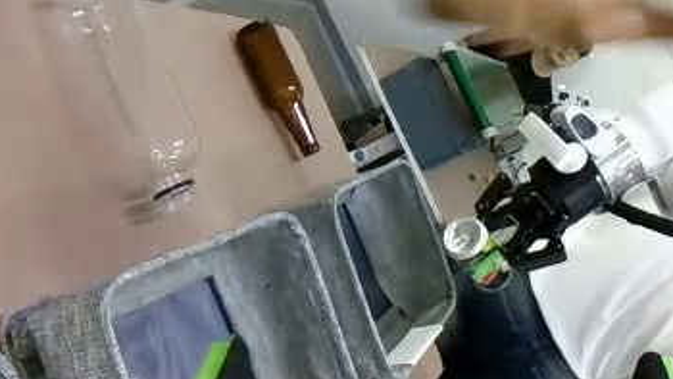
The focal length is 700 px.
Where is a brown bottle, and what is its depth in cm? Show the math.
Location: (266, 58)
Edge pixels: (249, 23), (310, 154)
Span in the image = √((310 − 249)² + (154 − 23)²) = 145 px
Real span ≈ 19.0 cm
Distance = focal length × real span ÷ span in the image = 700 × 19.0 ÷ 145 = 91.7 cm
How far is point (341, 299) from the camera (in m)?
0.703
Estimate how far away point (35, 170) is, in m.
0.517
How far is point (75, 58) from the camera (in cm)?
59.9
